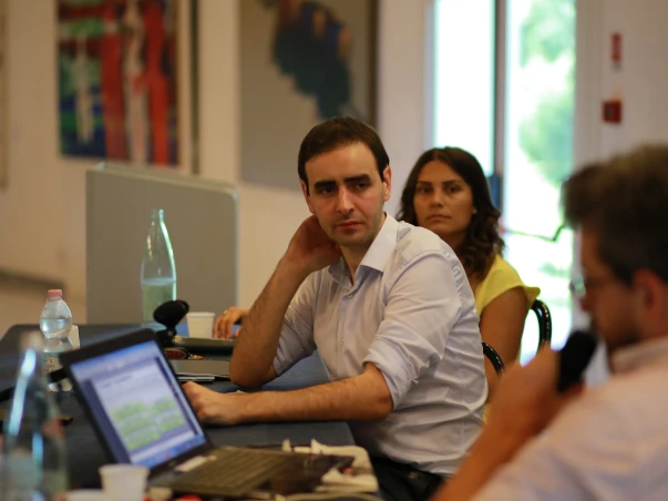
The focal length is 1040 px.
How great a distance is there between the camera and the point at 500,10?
18.3 ft

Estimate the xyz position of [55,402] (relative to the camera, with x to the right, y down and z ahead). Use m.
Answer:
(-0.62, 0.34, 2.34)

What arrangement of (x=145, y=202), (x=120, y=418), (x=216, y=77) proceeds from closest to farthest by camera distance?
(x=120, y=418)
(x=145, y=202)
(x=216, y=77)

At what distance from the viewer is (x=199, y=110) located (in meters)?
7.70

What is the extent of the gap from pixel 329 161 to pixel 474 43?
360 centimetres

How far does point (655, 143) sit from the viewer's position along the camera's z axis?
1.23 m

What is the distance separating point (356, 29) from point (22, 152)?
473 cm

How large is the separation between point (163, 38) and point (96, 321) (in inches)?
182

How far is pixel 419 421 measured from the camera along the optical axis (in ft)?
7.25

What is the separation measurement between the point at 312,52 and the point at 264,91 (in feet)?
2.00

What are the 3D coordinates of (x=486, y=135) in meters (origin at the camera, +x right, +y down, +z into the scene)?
(0.85, -0.63, 5.74)

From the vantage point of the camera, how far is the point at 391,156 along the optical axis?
19.7 feet

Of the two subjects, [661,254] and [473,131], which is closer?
[661,254]

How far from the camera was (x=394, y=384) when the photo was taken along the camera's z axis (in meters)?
2.06

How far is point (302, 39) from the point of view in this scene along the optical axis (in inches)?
255

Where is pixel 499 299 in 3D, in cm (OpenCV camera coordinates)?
(49, 14, 305)

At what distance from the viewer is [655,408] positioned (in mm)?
1119

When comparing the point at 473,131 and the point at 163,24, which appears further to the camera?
the point at 163,24

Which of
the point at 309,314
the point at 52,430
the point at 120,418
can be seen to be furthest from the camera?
the point at 309,314

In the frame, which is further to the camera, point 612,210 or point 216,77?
point 216,77

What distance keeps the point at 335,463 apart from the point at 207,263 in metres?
2.08

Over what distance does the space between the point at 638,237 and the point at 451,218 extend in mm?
2110

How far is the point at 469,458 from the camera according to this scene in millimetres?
1373
